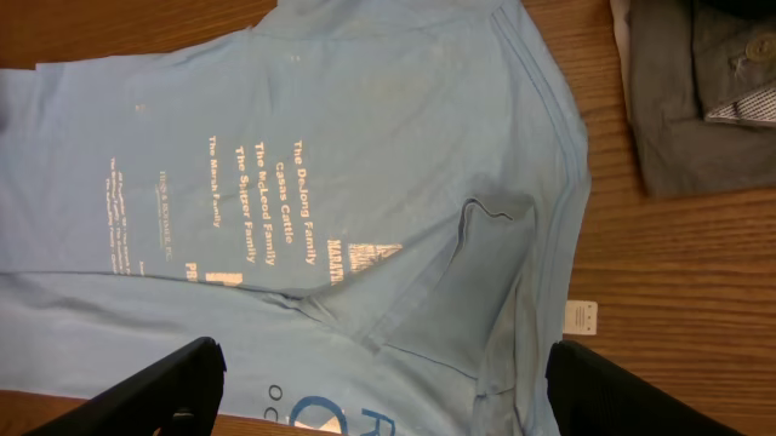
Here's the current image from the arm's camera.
Input: To get farther from the small white tag located at column 580, row 321, which way should the gripper slide sideways in the camera's view, right or left?
Output: left
Input: Splitting the image down the middle, would the right piece hold less or more of the grey garment located at column 701, row 156 than the left piece?
Output: more
Input: Facing the same way as the lens, would the small white tag located at column 580, row 321 be off to your right or left?
Output: right
